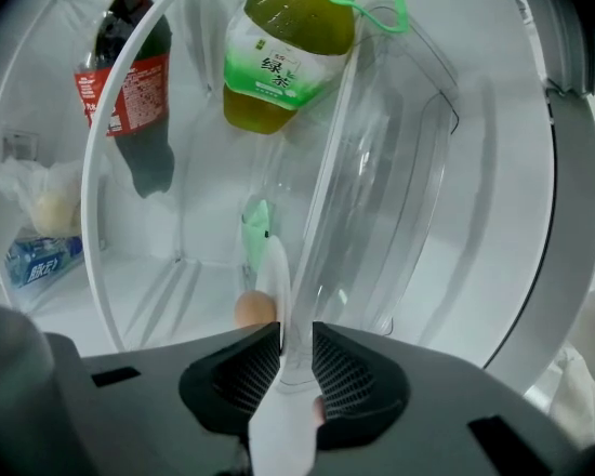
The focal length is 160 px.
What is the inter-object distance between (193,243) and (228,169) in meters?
0.193

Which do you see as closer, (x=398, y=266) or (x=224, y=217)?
(x=398, y=266)

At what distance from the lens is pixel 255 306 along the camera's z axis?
0.463 feet

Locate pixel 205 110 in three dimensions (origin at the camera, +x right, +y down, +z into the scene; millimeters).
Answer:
(-201, -285, 285)

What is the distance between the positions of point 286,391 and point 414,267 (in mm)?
202

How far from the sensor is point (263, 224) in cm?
22.1

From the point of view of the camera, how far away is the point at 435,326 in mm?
138

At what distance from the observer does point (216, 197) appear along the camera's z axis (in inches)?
13.58

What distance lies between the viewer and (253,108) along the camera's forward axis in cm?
20.7

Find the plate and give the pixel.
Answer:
[273, 273]

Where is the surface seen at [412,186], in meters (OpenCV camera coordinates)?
(0.114, -0.052, 0.141)

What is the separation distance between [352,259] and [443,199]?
13.6 centimetres

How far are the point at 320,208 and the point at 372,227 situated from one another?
56 millimetres

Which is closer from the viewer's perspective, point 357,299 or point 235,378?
point 235,378

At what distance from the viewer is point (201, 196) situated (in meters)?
0.334

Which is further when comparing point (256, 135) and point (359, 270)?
point (256, 135)

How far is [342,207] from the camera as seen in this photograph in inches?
5.14

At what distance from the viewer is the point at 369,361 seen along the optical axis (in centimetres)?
5.6
